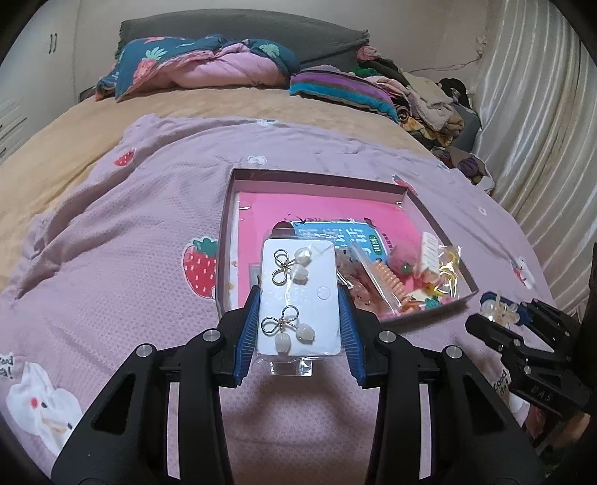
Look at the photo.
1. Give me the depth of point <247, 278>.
As far as I can tell, point <247, 278> is 8.9 inches from the camera.
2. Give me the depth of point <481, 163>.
As far as I can tell, point <481, 163> is 49.1 inches from the camera.
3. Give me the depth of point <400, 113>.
As far as I can tell, point <400, 113> is 53.0 inches from the camera.
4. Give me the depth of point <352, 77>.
As far as I can tell, point <352, 77> is 38.9 inches from the camera.
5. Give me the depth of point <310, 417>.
As far as I can tell, point <310, 417> is 5.5 inches from the camera.
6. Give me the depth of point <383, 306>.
As far as I can tell, point <383, 306> is 8.2 inches from the camera.
